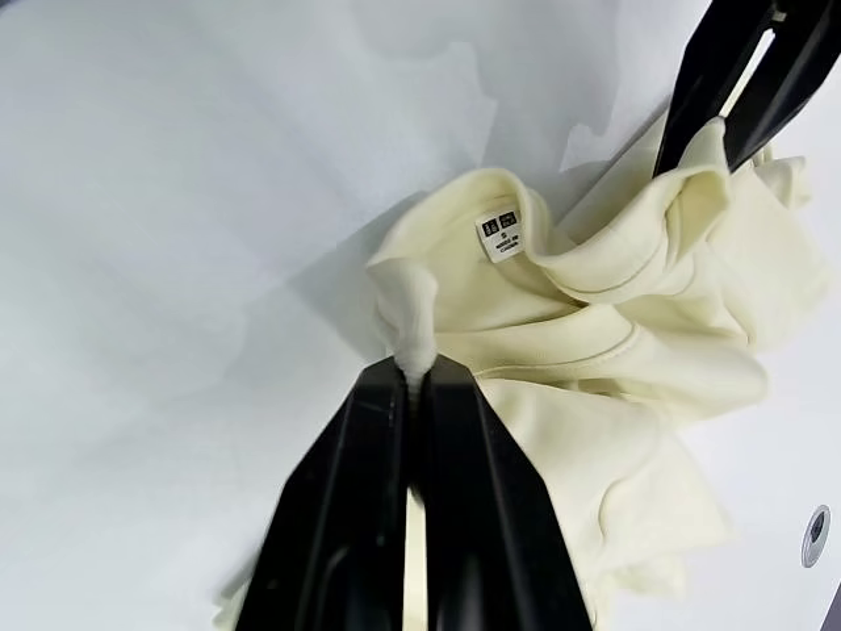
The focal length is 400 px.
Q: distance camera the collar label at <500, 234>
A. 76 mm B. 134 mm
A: B
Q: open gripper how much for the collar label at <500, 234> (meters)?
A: 0.014 m.
